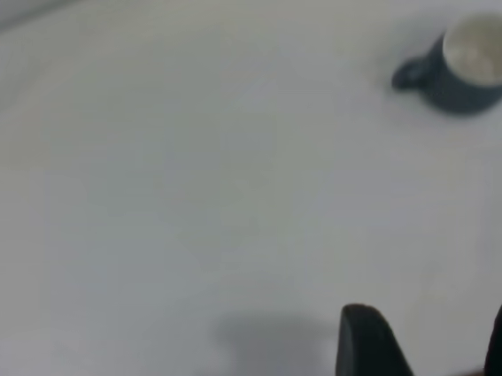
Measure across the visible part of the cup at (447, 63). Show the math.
Actual span ≈ 8.5 cm
Endpoints: (447, 30), (447, 111)
Apparent span = 111 - 30 = 81 px
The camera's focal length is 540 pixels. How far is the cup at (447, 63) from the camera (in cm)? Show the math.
Distance = focal length · actual span / apparent span = 540 · 8.5 / 81 = 56.7 cm
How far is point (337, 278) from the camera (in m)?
0.573
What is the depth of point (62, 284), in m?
0.611
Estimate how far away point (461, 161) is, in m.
0.581
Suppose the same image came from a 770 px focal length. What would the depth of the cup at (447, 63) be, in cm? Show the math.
Distance = focal length · actual span / apparent span = 770 · 8.5 / 81 = 80.8 cm
